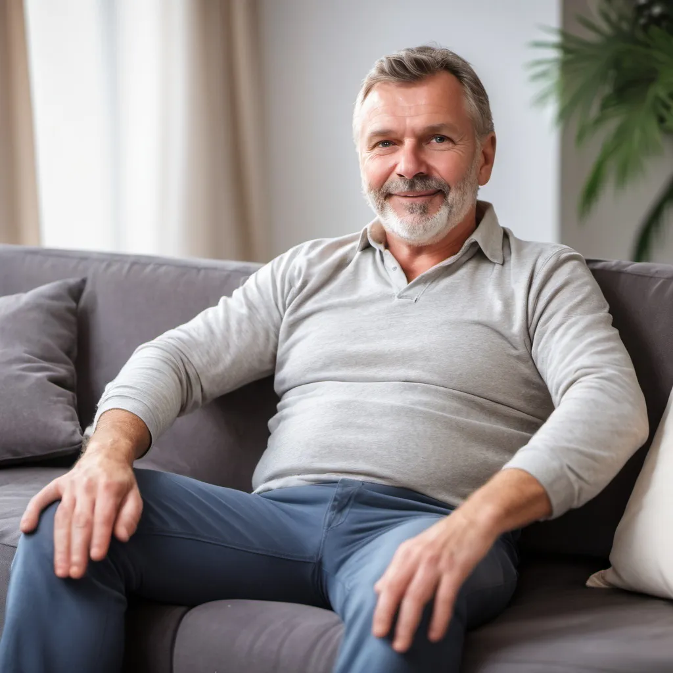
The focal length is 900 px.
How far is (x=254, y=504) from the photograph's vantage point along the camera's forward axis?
1337 millimetres

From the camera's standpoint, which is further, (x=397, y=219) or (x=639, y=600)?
(x=397, y=219)

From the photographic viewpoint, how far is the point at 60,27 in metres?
3.01

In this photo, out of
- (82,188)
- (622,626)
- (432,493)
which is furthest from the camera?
(82,188)

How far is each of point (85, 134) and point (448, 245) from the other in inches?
76.0

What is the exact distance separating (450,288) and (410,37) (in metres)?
2.35

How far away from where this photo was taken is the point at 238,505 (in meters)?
1.33

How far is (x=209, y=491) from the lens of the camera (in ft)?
4.35

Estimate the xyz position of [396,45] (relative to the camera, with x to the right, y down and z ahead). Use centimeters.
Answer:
(24, -116, 360)

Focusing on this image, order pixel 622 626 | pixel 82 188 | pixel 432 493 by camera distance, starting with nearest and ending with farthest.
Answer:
pixel 622 626, pixel 432 493, pixel 82 188

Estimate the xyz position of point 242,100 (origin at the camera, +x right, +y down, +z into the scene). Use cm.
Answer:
(-38, -96, 367)

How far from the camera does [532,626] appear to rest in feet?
3.75

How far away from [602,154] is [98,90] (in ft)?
6.23

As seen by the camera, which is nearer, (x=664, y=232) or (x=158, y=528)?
(x=158, y=528)

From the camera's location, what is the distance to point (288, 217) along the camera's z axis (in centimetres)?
386

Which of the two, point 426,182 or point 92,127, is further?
point 92,127

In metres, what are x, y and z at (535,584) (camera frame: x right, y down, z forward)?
(0.30, 0.38, 1.38)

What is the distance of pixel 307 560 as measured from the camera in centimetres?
126

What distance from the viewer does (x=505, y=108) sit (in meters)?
3.46

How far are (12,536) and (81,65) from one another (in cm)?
213

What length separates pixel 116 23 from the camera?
323 centimetres

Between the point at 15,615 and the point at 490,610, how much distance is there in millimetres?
609

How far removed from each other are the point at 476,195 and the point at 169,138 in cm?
204
